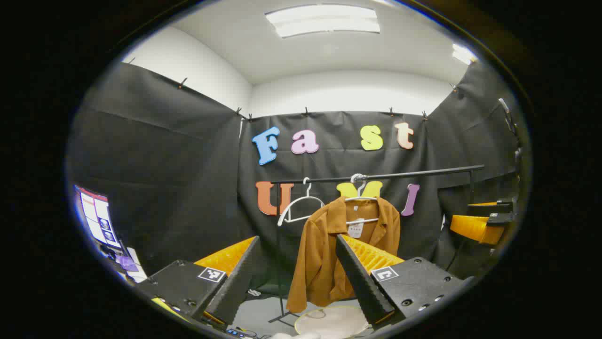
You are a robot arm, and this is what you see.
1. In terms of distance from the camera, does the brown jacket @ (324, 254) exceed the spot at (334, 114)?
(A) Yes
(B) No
B
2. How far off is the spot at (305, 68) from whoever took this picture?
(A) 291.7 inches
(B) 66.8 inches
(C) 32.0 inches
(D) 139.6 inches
B
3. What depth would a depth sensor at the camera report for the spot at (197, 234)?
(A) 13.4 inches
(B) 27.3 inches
B
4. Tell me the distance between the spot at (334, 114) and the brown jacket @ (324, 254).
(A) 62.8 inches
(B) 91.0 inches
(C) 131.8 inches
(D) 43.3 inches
D
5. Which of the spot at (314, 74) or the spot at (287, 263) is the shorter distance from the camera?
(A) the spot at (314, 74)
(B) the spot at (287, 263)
B
